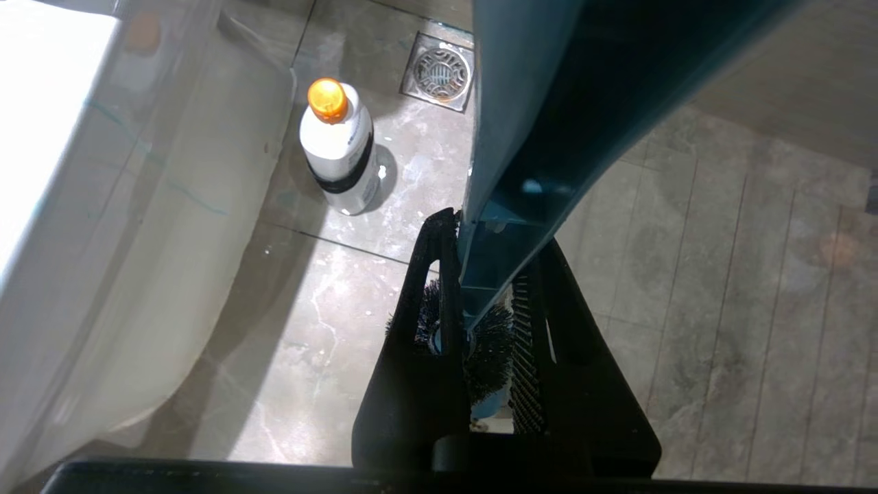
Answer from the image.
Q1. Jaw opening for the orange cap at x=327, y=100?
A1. 2.8 centimeters.

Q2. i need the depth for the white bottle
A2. 37.8 centimeters.

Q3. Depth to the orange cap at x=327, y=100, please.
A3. 34.8 centimeters.

